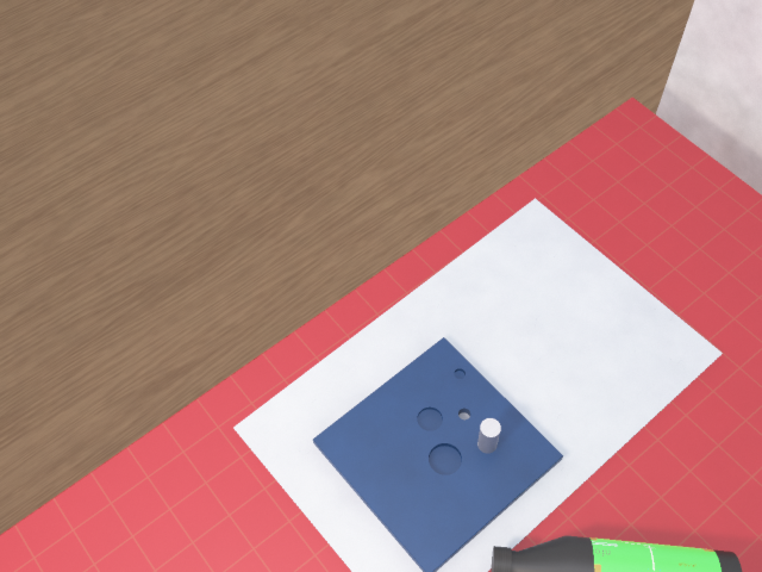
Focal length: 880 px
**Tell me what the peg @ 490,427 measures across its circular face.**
0.016 m

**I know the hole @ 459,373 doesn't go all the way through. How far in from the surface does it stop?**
0.004 m

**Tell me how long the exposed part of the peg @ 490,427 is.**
0.036 m

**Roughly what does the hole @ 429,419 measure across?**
0.022 m

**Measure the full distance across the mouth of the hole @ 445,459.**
0.028 m

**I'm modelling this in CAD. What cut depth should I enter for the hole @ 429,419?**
0.004 m

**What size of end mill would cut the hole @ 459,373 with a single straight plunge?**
0.010 m

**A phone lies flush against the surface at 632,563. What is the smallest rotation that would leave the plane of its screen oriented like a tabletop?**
12°

